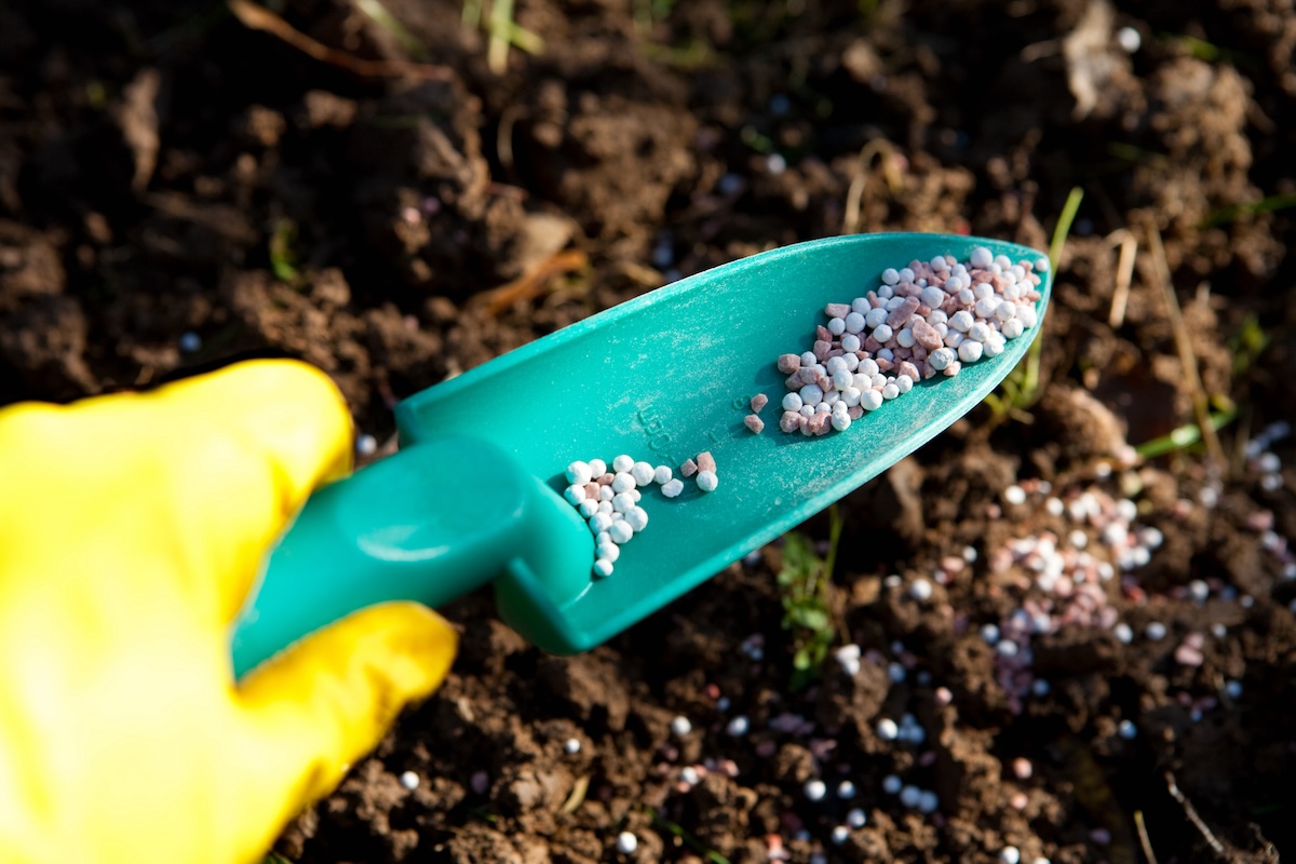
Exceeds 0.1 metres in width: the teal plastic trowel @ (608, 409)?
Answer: No
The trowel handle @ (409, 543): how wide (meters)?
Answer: 0.033 metres
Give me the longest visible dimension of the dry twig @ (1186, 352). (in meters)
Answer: 0.077 metres
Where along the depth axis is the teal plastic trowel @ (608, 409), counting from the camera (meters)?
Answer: 0.401 metres
